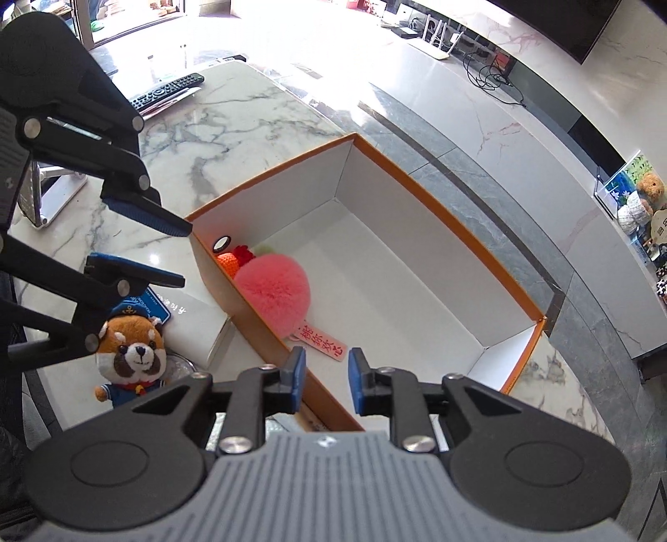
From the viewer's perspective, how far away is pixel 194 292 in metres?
0.337

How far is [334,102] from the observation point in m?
1.260

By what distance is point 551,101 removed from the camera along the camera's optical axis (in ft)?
3.393

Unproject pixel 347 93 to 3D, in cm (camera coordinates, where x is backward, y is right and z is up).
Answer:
(-132.1, 9.4, 90.3)

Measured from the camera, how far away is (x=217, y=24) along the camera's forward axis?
160.8cm

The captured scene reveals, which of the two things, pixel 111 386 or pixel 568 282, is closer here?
pixel 111 386

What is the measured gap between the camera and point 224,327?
0.310 metres

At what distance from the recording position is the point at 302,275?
0.318 metres

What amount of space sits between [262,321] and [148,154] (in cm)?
38.4

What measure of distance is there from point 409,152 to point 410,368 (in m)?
1.071

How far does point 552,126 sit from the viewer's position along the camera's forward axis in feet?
3.530

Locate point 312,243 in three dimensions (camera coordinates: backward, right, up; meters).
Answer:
(-0.396, -0.019, 0.046)

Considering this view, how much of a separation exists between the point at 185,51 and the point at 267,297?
1.938 meters

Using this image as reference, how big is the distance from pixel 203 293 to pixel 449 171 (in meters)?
1.159

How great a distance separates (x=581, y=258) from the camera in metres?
1.045

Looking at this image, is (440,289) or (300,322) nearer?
(300,322)

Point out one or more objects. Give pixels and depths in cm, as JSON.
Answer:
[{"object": "blue card", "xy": [157, 306], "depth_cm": 28.3}, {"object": "fluffy pink pompom", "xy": [273, 294], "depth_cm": 30.8}, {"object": "red-panda plush", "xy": [133, 354], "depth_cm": 22.1}, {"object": "pink tag", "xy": [323, 340], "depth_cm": 34.1}, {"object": "remote", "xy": [166, 90], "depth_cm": 48.0}, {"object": "orange box", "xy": [395, 292], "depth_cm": 38.5}]

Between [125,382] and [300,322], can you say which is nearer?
[125,382]
